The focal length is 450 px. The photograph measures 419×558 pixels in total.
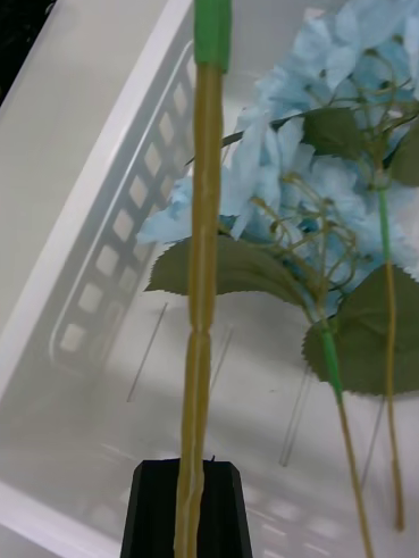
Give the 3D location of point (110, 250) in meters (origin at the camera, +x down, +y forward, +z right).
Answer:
(-0.018, 0.282, -0.063)

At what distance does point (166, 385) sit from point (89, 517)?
0.120 meters

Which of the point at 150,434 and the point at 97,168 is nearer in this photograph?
the point at 97,168

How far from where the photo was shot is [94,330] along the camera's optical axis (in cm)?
29.4

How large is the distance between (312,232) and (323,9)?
0.520ft

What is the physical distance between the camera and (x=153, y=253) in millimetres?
337

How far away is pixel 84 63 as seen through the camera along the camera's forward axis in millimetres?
410

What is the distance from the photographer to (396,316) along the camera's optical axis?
288mm

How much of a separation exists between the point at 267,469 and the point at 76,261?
0.583 feet

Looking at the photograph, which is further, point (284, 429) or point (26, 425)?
point (284, 429)

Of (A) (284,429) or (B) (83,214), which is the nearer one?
(B) (83,214)

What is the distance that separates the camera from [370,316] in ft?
0.913

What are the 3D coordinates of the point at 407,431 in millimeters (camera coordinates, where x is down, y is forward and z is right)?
(98, 299, 128)

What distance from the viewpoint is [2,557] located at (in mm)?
296

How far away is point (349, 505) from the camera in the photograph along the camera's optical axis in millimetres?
285

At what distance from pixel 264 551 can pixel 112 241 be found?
19.4 centimetres

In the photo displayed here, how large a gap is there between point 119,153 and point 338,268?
0.152 meters

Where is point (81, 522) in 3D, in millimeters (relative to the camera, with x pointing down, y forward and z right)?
(102, 189, -54)

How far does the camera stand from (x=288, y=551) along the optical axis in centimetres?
25.9

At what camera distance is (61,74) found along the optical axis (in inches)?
16.05

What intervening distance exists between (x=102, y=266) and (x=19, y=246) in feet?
0.402
